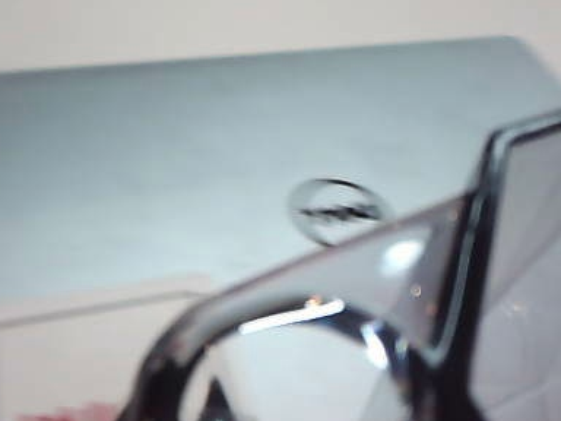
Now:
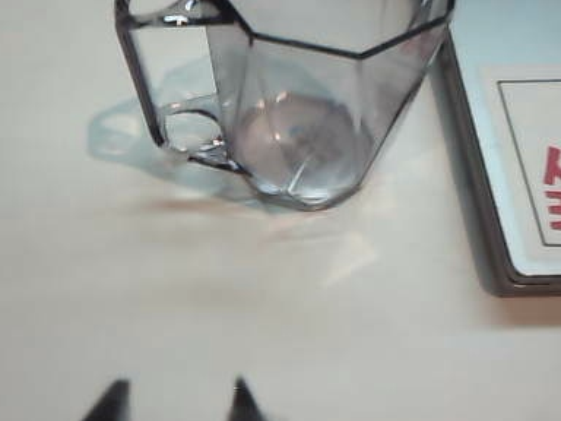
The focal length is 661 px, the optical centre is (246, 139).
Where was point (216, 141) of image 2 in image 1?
out of view
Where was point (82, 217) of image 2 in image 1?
out of view
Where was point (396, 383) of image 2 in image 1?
out of view
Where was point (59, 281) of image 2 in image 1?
out of view
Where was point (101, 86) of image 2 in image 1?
out of view
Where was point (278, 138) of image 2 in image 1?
out of view
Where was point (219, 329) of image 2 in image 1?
out of view
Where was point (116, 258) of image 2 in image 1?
out of view
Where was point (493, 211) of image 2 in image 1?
out of view
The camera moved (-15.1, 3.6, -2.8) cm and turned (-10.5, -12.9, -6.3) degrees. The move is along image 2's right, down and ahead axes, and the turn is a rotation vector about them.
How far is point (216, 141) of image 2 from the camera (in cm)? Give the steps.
In image 1: out of view, so can't triangulate
Depth ~ 28.6 cm
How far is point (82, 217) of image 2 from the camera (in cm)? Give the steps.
In image 1: out of view, so can't triangulate
Depth ~ 26.7 cm
